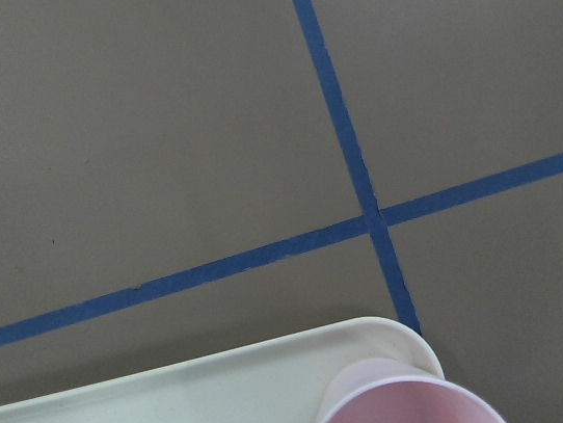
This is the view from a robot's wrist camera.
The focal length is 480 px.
Operator: Work out how far point 86,231 is from point 194,17. (Unit: centimeters) Leave out the unit.
Robot: 13.6
Operator: Work out how far point 460,290 is from point 199,412. (Unit: centimeters) Leave out the unit.
Robot: 14.9
Operator: Work out how far point 468,221 is from point 215,63. (Unit: centimeters) Leave out the unit.
Robot: 16.3
Operator: How far away does point 199,412 sit from the point where this was shot? (Unit: centimeters) Leave out the unit.
Robot: 25.2
Operator: How far from the camera would you say point 306,115 is? (Unit: centimeters) Leave out the unit.
Robot: 26.6
